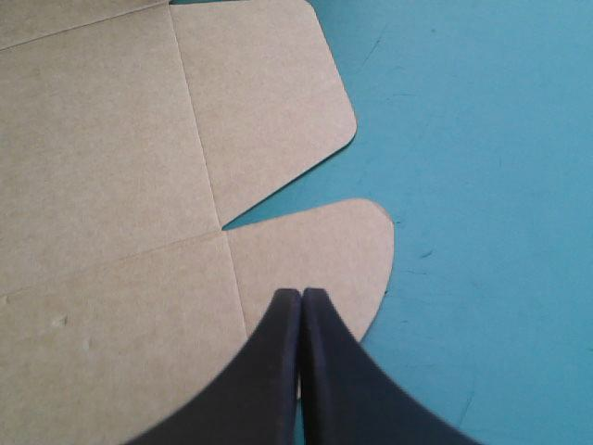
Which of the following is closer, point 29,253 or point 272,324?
point 272,324

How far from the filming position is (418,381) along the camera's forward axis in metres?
0.22

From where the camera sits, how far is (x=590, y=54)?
28.5 centimetres

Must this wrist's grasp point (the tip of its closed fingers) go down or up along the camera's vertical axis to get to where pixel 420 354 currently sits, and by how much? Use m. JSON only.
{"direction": "down", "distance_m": 0.044}

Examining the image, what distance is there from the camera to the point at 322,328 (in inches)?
3.76

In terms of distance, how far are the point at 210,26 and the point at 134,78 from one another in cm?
6.3

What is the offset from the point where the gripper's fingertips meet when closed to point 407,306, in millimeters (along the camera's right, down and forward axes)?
(56, 22, 114)

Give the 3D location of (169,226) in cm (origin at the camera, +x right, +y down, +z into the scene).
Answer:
(-7.2, 1.5, 26.3)

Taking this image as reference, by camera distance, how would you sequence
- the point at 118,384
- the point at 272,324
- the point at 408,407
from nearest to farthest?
the point at 408,407, the point at 272,324, the point at 118,384

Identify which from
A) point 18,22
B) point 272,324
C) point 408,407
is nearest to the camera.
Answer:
point 408,407

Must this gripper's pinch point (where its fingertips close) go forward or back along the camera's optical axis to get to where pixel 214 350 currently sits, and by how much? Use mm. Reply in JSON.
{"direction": "forward", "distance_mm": 112}

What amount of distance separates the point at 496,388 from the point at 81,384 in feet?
0.67

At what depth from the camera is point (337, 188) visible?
264mm

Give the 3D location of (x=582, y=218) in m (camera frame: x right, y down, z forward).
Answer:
(0.153, 0.009, 0.246)

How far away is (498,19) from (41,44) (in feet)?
1.02

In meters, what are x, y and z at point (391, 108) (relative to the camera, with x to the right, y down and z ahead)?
(0.059, -0.057, 0.283)

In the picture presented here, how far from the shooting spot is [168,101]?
0.30m

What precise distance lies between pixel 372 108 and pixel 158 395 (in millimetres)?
200

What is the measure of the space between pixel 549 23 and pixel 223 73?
0.21 metres

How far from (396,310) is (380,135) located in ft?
0.34

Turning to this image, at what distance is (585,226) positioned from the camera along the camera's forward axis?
24.4cm

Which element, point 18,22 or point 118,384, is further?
point 18,22

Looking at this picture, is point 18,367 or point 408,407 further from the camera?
point 18,367

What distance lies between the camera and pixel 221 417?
0.07m

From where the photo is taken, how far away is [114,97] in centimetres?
30.2

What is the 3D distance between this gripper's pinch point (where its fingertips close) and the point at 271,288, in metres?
0.12

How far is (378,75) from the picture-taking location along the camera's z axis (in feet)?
0.96
